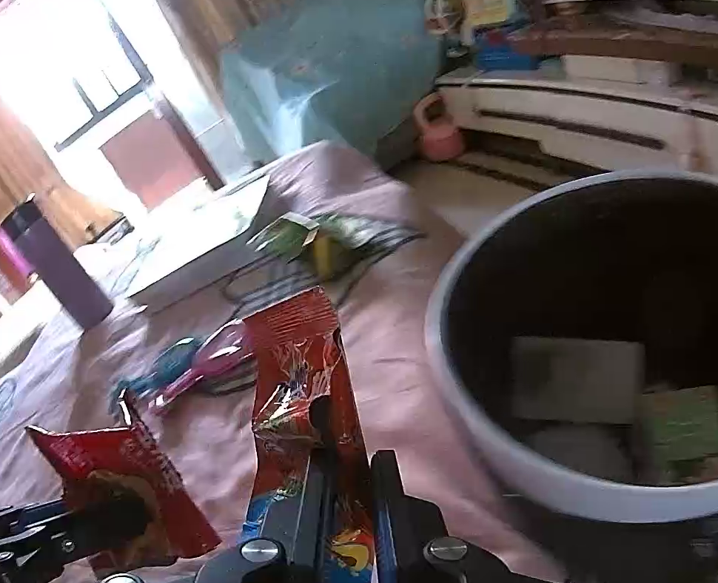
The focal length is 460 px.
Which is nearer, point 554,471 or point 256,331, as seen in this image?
point 554,471

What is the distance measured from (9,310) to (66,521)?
98.46 inches

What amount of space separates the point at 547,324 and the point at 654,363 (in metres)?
0.079

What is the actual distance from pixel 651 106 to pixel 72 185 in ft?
12.768

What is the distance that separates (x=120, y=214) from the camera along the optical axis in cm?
347.3

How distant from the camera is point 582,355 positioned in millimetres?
239

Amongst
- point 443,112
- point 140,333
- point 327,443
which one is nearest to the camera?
point 327,443

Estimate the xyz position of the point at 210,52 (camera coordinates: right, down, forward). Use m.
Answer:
(-0.753, -1.269, 2.062)

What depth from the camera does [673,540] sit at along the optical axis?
0.327ft

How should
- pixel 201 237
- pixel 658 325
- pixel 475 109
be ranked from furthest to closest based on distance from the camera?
pixel 475 109, pixel 201 237, pixel 658 325

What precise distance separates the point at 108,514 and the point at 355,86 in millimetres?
1598

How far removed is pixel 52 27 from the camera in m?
2.531

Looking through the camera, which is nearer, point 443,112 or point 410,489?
point 410,489

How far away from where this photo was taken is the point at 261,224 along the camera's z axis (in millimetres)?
449

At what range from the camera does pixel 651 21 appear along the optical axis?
2.418ft

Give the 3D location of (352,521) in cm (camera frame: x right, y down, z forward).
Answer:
(-0.1, 6.1, 11.1)

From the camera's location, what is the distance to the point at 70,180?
3.196 meters

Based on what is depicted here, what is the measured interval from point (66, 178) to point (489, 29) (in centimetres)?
342.0

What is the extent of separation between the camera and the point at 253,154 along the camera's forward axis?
2273mm

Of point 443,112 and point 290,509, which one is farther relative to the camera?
point 443,112

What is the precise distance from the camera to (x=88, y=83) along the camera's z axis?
3036 millimetres

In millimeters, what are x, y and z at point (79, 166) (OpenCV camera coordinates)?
(-2307, -1119, 3202)
